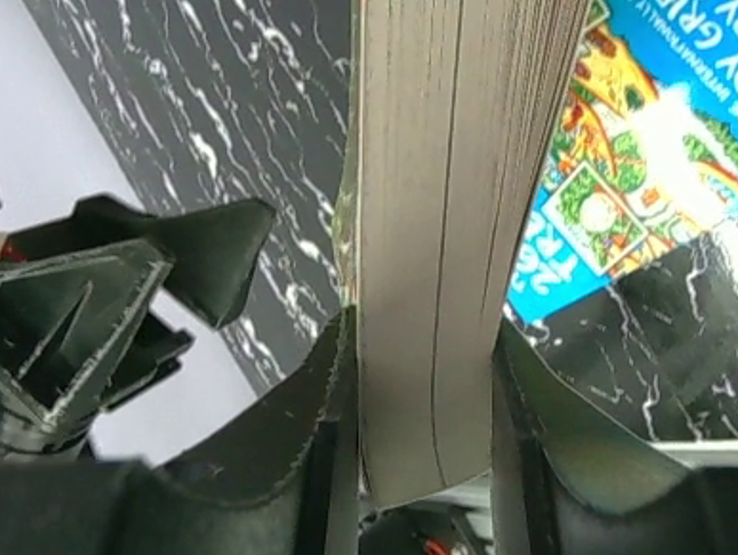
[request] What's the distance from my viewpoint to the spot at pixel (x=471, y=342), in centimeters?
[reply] approximately 12.4 centimeters
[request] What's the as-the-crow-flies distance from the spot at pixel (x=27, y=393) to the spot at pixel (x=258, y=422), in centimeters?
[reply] approximately 24.0 centimeters
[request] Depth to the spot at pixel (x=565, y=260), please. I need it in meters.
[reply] approximately 0.324 meters
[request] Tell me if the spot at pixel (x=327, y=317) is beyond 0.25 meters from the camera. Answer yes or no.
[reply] yes
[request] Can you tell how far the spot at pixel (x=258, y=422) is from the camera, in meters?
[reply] approximately 0.094 meters
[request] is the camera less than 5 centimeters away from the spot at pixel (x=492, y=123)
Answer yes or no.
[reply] no
